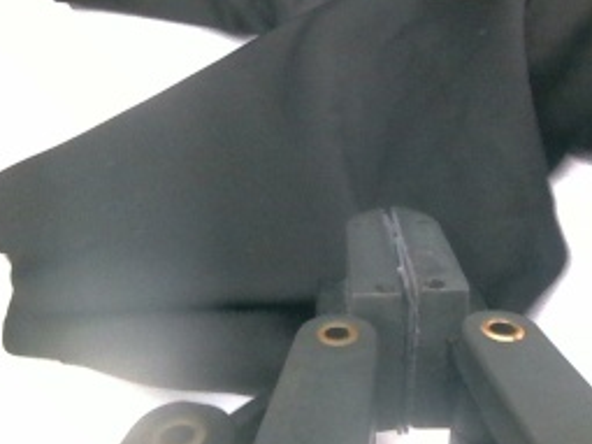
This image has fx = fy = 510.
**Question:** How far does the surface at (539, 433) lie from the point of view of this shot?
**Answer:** 5.2 cm

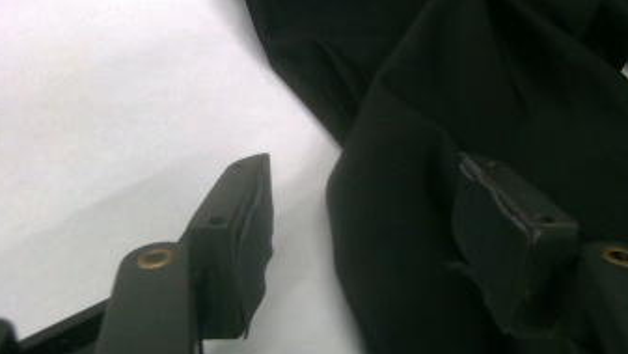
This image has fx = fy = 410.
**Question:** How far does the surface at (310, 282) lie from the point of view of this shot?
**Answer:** 12.8 cm

